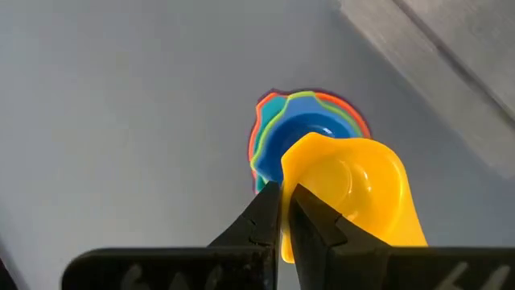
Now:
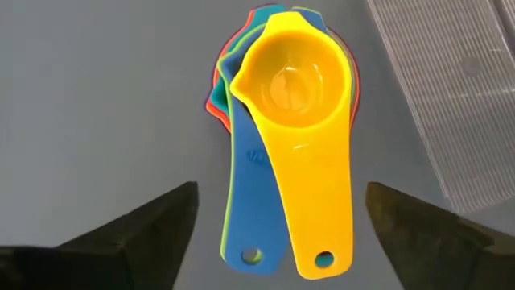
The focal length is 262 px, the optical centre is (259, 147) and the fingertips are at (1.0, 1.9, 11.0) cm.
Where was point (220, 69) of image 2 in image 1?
[255, 169]
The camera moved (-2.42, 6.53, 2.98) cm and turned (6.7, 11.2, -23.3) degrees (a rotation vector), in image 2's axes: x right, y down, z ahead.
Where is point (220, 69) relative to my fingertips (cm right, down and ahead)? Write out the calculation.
Match in image 1: (255, 169)
Lens distortion: small
Corrected for the turn = (255, 169) rotated by (-6.7, -11.2, 23.3) degrees = (189, 186)
Shift in y = 186 − 69 = 117 px
Pixels from centre = 186 − 147 = 39 px
Depth = (focal length × move down − pixels from centre × move ahead) / shift = (262 × 6.53 − 39 × 2.98) / 117 = (1710.86 − 116.22) / 117 = 1594.64 / 117 = 13.6 cm
Right of the camera = (x − centre x) × depth / focal length = (220 − 259) × 13.6 / 262 = -2.0 cm
Down from the camera = (y − centre y) × depth / focal length = (69 − 147) × 13.6 / 262 = -4.0 cm
Offset = (right, down, depth) − fingertips = (-2.0, -4.0, 13.6) − (1.0, 1.9, 11.0) = (-3.0, -5.9, 2.6) cm
Between the fingers? no
